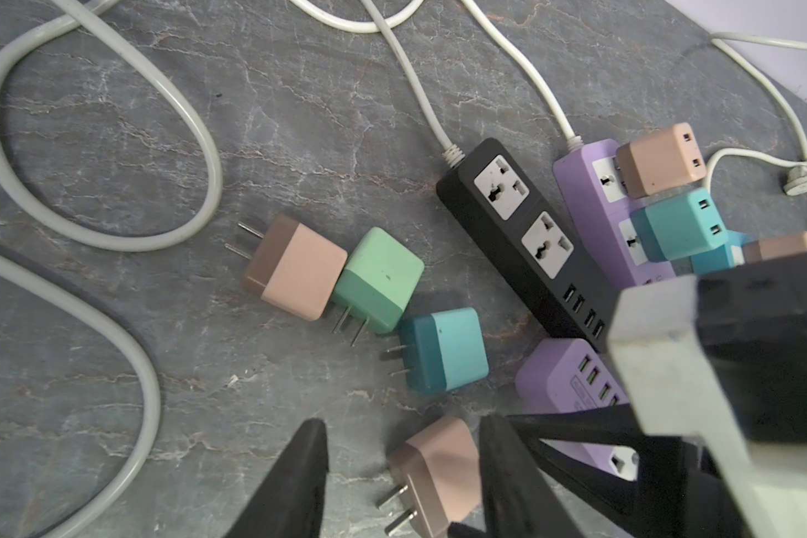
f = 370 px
Suppose the pink plug @ (x=438, y=470) gets carried past the purple power strip to its far side. Would it go left or right across the image?
right
If you edit the photo so the purple power strip and the pink plug @ (x=438, y=470) trade places, would the pink plug @ (x=438, y=470) then be on the right or left of the purple power strip?
right
Adding atmospheric haze in post, where far objects fade toward gray, which of the pink plug @ (x=438, y=470) or the purple power strip would fade more toward gray?
the purple power strip
A time-of-flight sensor at the camera times light round trips. Which gives the shorter round trip: the pink plug @ (x=438, y=470) or the purple power strip?
the pink plug
Which half of the frame is the better place to drop a tool that must not touch the teal plug @ (x=680, y=223), right or left?
left
Of right or left, which half of the picture contains the peach plug @ (x=659, y=161)?
right
